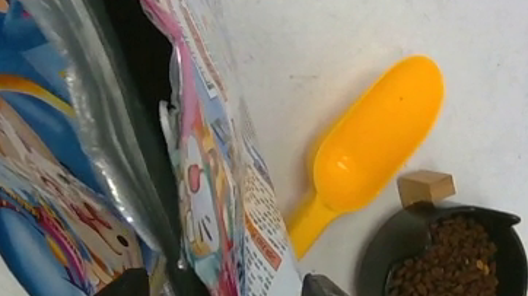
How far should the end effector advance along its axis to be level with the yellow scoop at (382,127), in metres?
approximately 0.217 m
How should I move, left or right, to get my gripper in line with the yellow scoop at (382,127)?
right
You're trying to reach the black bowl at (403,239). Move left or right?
right
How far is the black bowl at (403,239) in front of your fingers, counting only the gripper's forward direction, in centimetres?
approximately 17.0 cm
